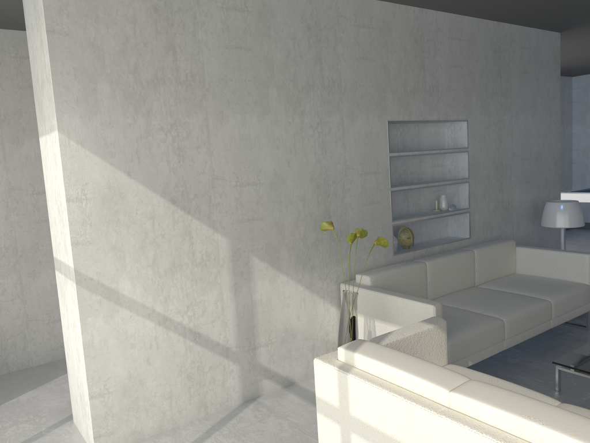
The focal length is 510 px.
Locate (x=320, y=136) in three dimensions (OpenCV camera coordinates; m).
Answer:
(0.17, -0.55, 3.33)

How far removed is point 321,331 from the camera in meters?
3.43

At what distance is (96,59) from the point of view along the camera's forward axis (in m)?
2.50

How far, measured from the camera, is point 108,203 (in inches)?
101

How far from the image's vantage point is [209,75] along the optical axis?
2.85 m

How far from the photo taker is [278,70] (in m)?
3.11

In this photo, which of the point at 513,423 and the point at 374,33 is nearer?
the point at 513,423

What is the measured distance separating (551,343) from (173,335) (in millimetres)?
2698

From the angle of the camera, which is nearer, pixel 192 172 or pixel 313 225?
pixel 192 172

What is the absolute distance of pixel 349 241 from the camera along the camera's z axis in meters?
3.14

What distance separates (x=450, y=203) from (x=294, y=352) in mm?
2028

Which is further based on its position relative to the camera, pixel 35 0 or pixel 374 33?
pixel 374 33

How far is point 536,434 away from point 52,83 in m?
2.40

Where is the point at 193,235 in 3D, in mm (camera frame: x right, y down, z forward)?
(-564, 76, 2852)

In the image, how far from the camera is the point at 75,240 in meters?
2.49

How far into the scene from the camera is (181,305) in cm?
283

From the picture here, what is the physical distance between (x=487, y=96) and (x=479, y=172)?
2.14ft

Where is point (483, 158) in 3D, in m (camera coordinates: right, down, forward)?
(1.61, -0.53, 4.37)

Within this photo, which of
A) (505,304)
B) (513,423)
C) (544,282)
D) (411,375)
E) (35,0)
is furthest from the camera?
(544,282)

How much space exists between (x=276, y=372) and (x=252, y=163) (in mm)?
1323

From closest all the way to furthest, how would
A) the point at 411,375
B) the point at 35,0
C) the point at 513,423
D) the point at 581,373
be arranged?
the point at 513,423
the point at 411,375
the point at 35,0
the point at 581,373

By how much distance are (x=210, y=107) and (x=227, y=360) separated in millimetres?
1468

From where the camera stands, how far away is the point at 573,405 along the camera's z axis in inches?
82.3
